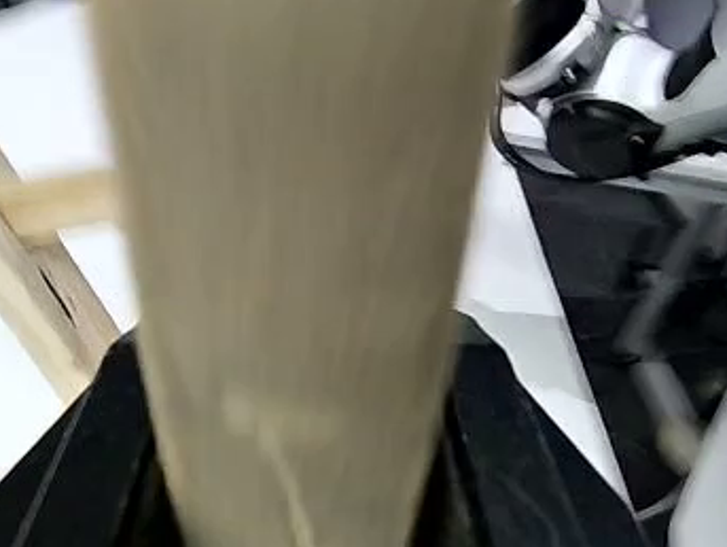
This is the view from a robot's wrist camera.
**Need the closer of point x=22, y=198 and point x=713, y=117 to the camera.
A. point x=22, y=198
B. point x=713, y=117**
A

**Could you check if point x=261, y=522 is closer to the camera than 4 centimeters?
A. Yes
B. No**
B

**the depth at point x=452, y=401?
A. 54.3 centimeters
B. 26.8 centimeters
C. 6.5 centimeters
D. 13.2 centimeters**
C

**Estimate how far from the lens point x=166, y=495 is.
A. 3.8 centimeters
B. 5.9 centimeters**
B

